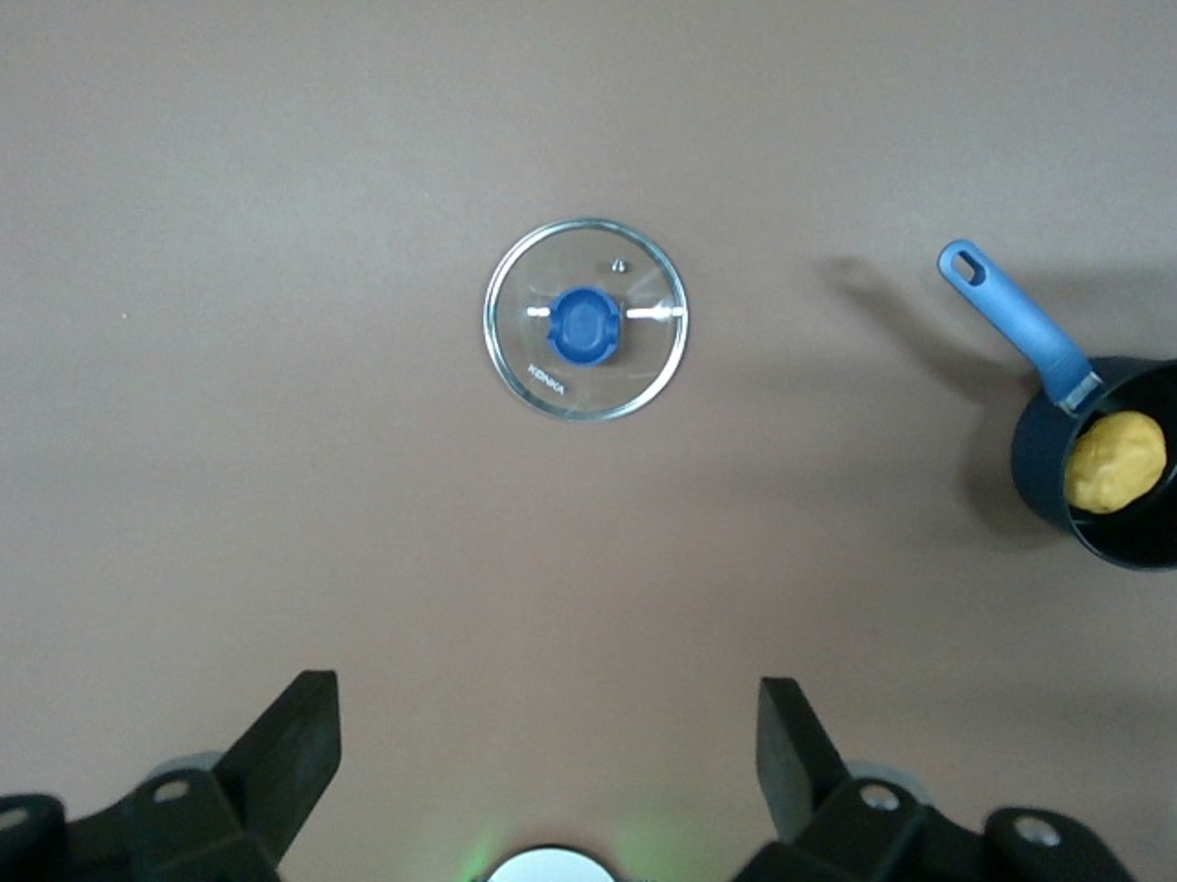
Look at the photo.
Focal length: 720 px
Which piece, right or left, would the potato at <1117, 462> land in if the picture were sliced top to bottom at a point between the potato at <1117, 462> and the lid at <635, 368>?
a) left b) right
Answer:
b
Suppose this photo were printed on window glass so it reads correctly from indoors. Seen from indoors, is the lid at <635, 368> to the right or left of the potato at <1117, 462>?
a) right b) left
Answer:
b
Suppose the photo fades out column by column, beginning on the left. Is the pot at <1034, 451> gone before the middle of the picture?
a) yes b) no
Answer:
b
